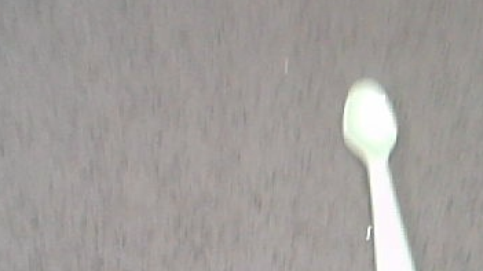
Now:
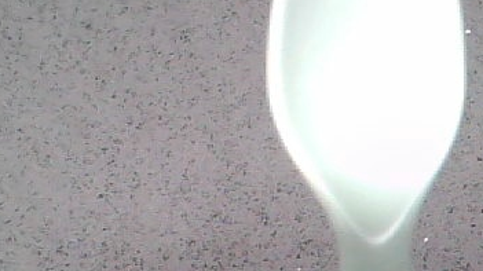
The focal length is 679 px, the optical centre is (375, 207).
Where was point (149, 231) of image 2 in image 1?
[134, 209]
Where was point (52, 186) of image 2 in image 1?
[34, 160]
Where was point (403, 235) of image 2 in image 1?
moved
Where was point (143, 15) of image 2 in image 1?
[143, 11]
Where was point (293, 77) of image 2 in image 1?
moved
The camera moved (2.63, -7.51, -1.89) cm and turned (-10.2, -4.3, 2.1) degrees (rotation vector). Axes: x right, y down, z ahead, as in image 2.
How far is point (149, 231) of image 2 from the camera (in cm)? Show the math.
In image 1: (134, 209)
Lens distortion: small
With the camera's turn undone = (134, 209) rotated by (10.2, 4.3, -2.1) degrees = (185, 96)
Disparity in y = 96 - 231 = -135 px
Pixels from centre = 96 - 207 = -111 px
Depth = (focal length × move down - pixels from centre × move ahead) / disparity = (679 × (-7.51) - (-111) × (-1.89)) / (-135) = (-5099.29 - 209.79) / (-135) = -5309.08 / (-135) = 39.3 cm
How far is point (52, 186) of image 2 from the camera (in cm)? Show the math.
In image 1: (34, 160)
Lens distortion: small
With the camera's turn undone = (34, 160) rotated by (10.2, 4.3, -2.1) degrees = (84, 51)
Disparity in y = 51 - 186 = -135 px
Pixels from centre = 51 - 207 = -156 px
Depth = (focal length × move down - pixels from centre × move ahead) / disparity = (679 × (-7.51) - (-156) × (-1.89)) / (-135) = (-5099.29 - 294.84) / (-135) = -5394.13 / (-135) = 40.0 cm
